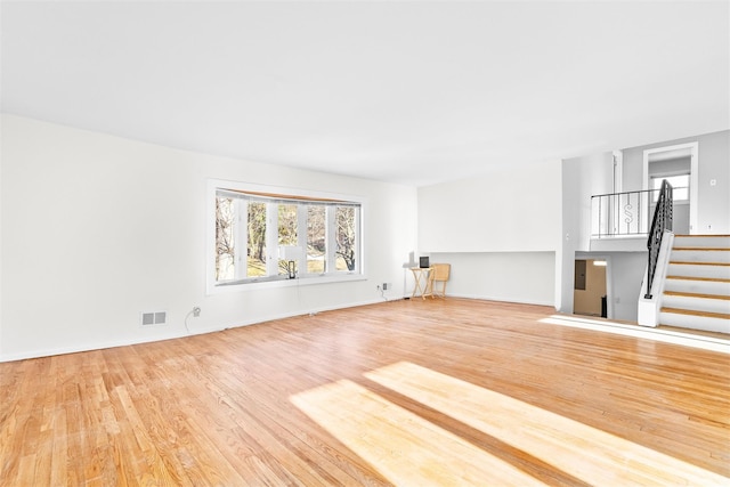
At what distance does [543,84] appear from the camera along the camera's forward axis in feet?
9.42

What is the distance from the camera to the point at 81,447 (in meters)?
1.93

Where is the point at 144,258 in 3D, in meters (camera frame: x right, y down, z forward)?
(-2.68, 0.18, 4.20)

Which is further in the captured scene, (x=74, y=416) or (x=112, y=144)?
(x=112, y=144)

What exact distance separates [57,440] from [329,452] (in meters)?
1.59

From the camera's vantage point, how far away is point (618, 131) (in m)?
4.14

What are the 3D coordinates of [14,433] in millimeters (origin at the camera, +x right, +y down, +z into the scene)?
(-2111, 1147, 2076)

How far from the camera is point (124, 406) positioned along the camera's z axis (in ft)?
8.00

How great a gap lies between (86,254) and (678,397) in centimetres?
555

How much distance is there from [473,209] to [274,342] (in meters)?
4.57

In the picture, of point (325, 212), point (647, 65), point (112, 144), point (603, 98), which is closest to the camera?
point (647, 65)

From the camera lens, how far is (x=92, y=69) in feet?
8.29

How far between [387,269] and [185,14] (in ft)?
18.7

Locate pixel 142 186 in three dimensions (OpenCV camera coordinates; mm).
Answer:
(-2710, -693, 4191)

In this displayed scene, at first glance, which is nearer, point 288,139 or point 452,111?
point 452,111

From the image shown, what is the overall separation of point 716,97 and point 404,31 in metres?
3.21

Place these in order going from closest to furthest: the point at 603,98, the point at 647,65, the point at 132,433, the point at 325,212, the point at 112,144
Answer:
the point at 132,433, the point at 647,65, the point at 603,98, the point at 112,144, the point at 325,212

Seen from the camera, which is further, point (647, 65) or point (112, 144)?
point (112, 144)

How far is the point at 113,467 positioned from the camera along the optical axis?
68.9 inches

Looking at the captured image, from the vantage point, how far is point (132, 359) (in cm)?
350

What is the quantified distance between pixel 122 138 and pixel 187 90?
1784mm

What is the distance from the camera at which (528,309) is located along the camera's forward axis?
5.94 metres

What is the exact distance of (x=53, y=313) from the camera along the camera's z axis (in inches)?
142
